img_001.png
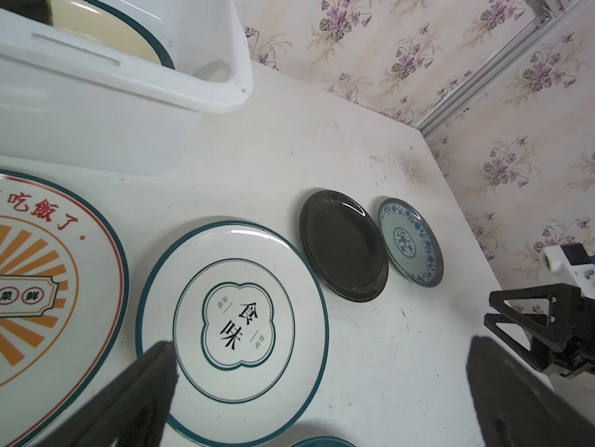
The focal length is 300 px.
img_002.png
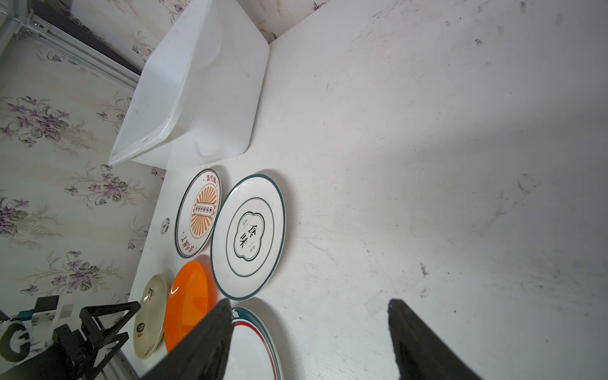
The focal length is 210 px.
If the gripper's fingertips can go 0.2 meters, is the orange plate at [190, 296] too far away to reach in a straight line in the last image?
yep
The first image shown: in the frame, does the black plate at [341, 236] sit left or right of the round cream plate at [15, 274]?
right
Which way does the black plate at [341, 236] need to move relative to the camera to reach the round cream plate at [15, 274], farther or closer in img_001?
closer
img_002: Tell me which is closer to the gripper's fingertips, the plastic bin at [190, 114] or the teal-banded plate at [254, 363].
teal-banded plate
